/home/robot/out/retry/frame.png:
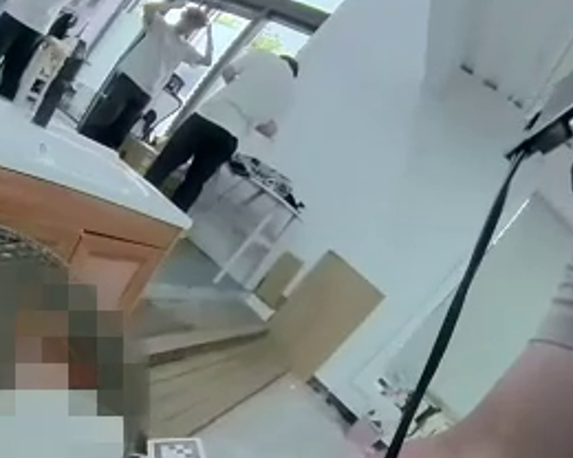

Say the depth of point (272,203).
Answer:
approximately 8.6 feet
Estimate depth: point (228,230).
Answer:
approximately 9.5 feet
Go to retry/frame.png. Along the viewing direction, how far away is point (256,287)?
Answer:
approximately 9.7 feet
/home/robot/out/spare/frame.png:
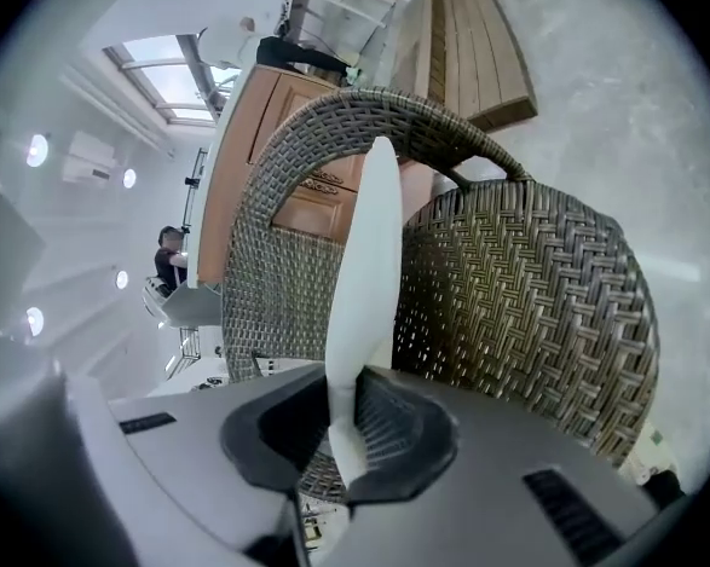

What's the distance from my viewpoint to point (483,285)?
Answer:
approximately 0.5 feet
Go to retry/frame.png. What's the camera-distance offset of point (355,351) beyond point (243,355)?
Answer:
approximately 2.0 feet
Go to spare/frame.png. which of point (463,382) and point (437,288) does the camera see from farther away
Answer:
point (437,288)
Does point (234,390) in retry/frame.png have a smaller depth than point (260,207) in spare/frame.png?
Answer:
no
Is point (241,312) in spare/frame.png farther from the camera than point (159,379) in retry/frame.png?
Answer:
no
